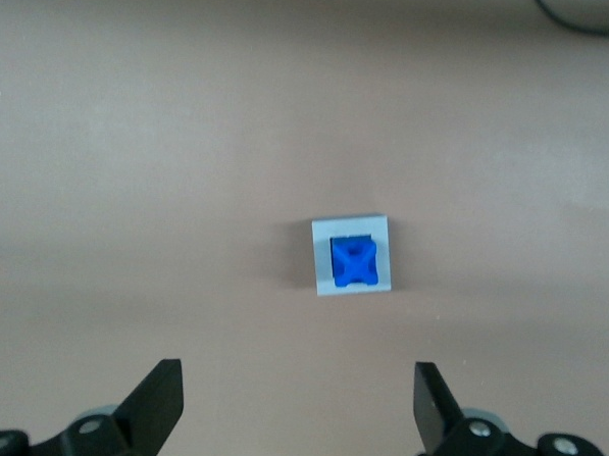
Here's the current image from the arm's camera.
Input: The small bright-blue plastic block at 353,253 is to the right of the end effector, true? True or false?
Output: true
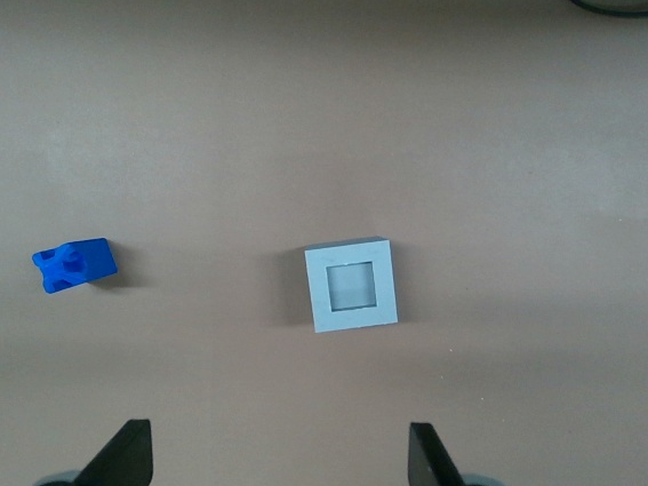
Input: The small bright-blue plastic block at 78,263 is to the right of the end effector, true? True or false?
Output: false
